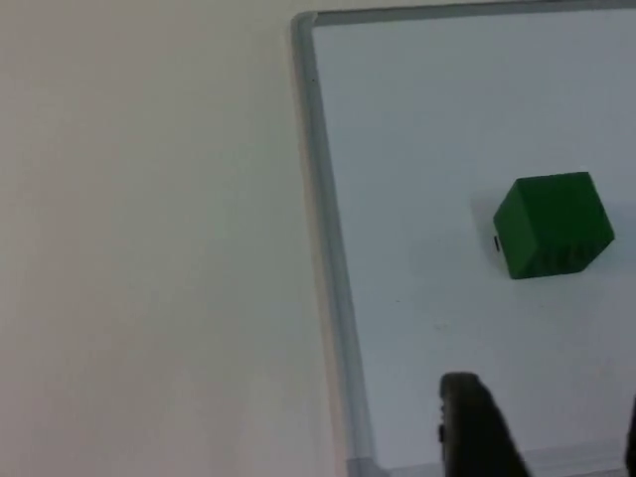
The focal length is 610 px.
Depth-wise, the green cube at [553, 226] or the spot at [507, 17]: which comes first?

the green cube at [553, 226]

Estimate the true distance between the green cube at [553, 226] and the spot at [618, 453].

0.138 meters

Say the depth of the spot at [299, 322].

0.390 meters

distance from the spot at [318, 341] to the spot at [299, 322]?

0.017 meters

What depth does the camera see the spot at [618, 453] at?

0.360 meters

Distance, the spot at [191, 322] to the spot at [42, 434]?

0.103 meters

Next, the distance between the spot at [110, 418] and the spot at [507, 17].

0.449 meters

